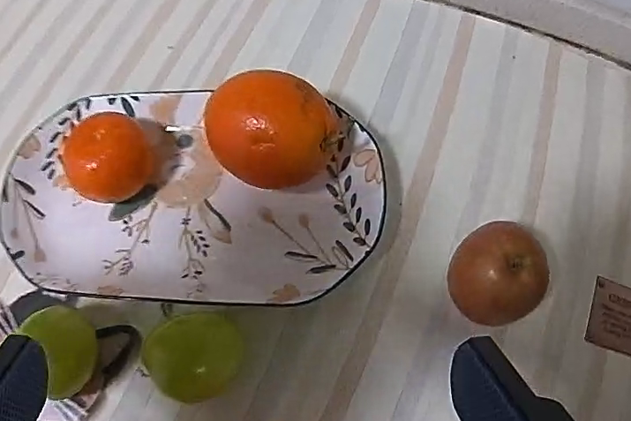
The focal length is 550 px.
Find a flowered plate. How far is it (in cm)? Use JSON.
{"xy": [251, 263], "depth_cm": 35.3}
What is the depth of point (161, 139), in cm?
40.5
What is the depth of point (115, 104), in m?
0.406
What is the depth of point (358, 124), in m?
0.365
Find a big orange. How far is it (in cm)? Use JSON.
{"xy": [270, 128], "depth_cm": 31.7}
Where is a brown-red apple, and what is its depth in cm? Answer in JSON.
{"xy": [498, 275], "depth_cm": 27.9}
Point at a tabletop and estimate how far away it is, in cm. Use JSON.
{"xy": [559, 139], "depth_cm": 37.0}
